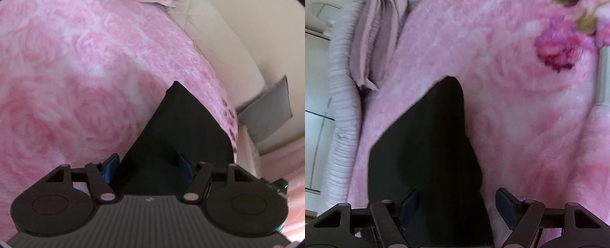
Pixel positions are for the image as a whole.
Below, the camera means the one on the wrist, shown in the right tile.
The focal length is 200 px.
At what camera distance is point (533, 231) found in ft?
0.21

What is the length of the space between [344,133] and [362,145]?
0.11 metres

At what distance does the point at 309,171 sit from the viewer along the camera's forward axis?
175.4 centimetres

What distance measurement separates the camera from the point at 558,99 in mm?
150

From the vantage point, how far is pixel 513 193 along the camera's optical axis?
155 millimetres

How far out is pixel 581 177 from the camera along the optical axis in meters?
0.12

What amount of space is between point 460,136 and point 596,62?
14.4cm

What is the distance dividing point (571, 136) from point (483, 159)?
9.1 cm

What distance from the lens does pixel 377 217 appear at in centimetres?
7.3

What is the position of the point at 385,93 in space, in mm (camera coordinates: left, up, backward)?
(254, 114, -663)

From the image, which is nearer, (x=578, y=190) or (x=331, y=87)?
(x=578, y=190)

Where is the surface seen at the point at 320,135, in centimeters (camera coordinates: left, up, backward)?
(154.3, -9.3, -182.7)

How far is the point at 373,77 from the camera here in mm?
729

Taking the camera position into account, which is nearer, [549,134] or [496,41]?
[549,134]

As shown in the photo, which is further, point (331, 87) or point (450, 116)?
point (331, 87)

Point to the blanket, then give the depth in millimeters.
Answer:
[522,120], 174 millimeters

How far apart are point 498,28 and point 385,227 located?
0.843 ft

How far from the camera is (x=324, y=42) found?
1745mm
